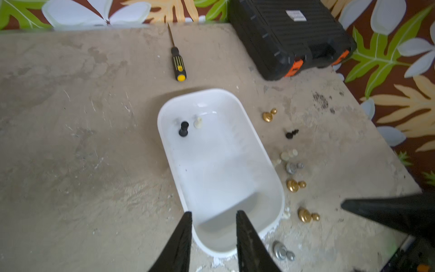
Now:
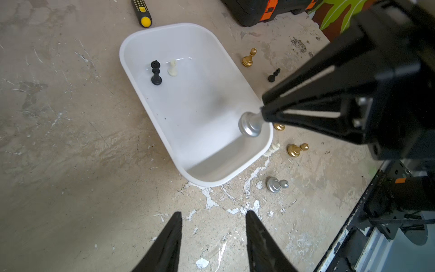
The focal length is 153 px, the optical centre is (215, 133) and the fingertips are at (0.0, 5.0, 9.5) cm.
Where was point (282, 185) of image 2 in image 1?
[288, 257]
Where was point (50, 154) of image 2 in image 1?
[89, 196]
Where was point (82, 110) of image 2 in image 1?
[119, 156]
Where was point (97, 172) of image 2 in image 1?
[123, 216]
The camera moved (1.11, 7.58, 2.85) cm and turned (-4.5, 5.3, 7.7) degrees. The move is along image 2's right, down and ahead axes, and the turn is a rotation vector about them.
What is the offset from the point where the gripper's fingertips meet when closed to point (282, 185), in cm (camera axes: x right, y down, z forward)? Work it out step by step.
In image 1: (288, 257)
Lens distortion: small, but non-square pixels can throw off triangulation
Depth by eye ≈ 24.9 cm
Right of the camera ≈ 10.9 cm
Down from the camera ≈ 7.9 cm
Offset = (right, down, depth) - fingertips = (10.9, 7.9, 24.9) - (0.0, 5.0, 9.5) = (10.9, 2.9, 15.4) cm
If I closed now, would that point be between the fingertips? no
